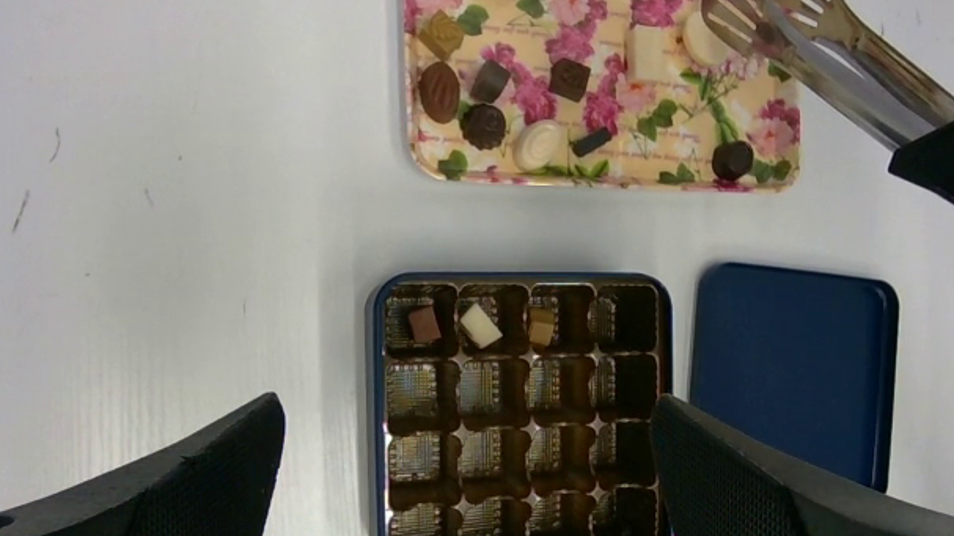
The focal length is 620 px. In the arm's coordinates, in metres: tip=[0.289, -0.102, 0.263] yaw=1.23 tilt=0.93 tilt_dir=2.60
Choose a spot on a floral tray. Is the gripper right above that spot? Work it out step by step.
Floral tray: pixel (576, 10)
Spot straight below the gripper: (375, 383)
Offset right in the picture ≈ 0.136 m
Offset up in the picture ≈ 0.250 m
Picture right, in the arm's axes = (cos(yaw), sin(yaw)) = (cos(1.23), sin(1.23)) = (0.334, 0.942)
Picture up, in the arm's axes = (-sin(yaw), cos(yaw)) = (-0.942, 0.334)
Move = offset right · picture right + offset up · picture up = 0.136 · (0.334, 0.942) + 0.250 · (-0.942, 0.334) = (-0.190, 0.212) m
New position = tip + move = (0.289, -0.102) + (-0.190, 0.212) = (0.099, 0.110) m
Length of the move = √((-0.190)² + 0.212²) = 0.285 m
Lined up (within 0.02 m)? 0.285 ≥ 0.02, so no
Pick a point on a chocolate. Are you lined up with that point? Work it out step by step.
Chocolate: pixel (484, 124)
Spot straight below the gripper: (375, 383)
Offset right in the picture ≈ 0.072 m
Offset up in the picture ≈ 0.162 m
Picture right, in the arm's axes = (cos(yaw), sin(yaw)) = (cos(1.23), sin(1.23)) = (0.334, 0.942)
Picture up, in the arm's axes = (-sin(yaw), cos(yaw)) = (-0.942, 0.334)
Move = offset right · picture right + offset up · picture up = 0.072 · (0.334, 0.942) + 0.162 · (-0.942, 0.334) = (-0.129, 0.122) m
New position = tip + move = (0.289, -0.102) + (-0.129, 0.122) = (0.160, 0.020) m
Length of the move = √((-0.129)² + 0.122²) = 0.178 m
Lined up (within 0.02 m)? 0.178 ≥ 0.02, so no
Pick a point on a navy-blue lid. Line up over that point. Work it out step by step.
Navy-blue lid: pixel (796, 345)
Spot straight below the gripper: (375, 383)
Offset right in the picture ≈ 0.327 m
Offset up in the picture ≈ 0.025 m
Picture right, in the arm's axes = (cos(yaw), sin(yaw)) = (cos(1.23), sin(1.23)) = (0.334, 0.942)
Picture up, in the arm's axes = (-sin(yaw), cos(yaw)) = (-0.942, 0.334)
Move = offset right · picture right + offset up · picture up = 0.327 · (0.334, 0.942) + 0.025 · (-0.942, 0.334) = (0.086, 0.316) m
New position = tip + move = (0.289, -0.102) + (0.086, 0.316) = (0.375, 0.214) m
Length of the move = √(0.086² + 0.316²) = 0.327 m
Lined up already (within 0.02 m)? 0.327 ≥ 0.02, so no
